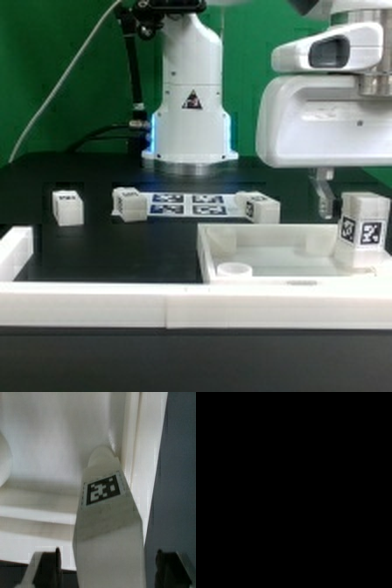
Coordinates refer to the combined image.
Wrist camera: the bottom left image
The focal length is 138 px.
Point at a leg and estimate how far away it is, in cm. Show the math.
Pixel: (107, 506)
Opposite edges: (76, 520), (139, 516)
Span in the image = sqrt((139 - 76)**2 + (520 - 516)**2) = 63 px
Real span ~ 3.4 cm
Distance from the camera = focal length * real span / span in the image = 138 * 3.4 / 63 = 7.4 cm
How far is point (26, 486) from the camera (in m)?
0.160
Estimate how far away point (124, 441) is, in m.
0.135
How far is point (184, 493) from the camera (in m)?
0.163
